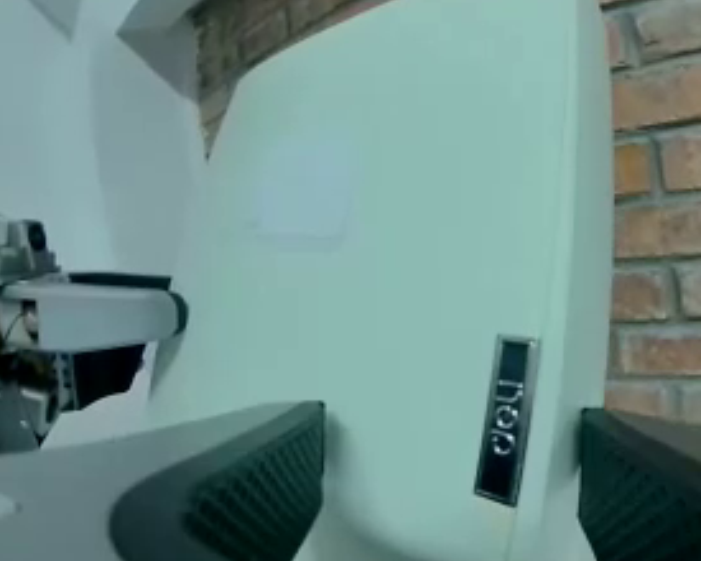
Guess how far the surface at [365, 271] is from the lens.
The surface at [365, 271] is at a depth of 10.7cm.

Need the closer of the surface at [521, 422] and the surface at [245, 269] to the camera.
Between the surface at [245, 269] and the surface at [521, 422], the nearer to the camera turns out to be the surface at [521, 422].

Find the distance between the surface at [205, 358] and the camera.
The distance from the camera to the surface at [205, 358] is 15.4cm.

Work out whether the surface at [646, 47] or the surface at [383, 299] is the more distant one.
For the surface at [646, 47] versus the surface at [383, 299], the deeper object is the surface at [646, 47].

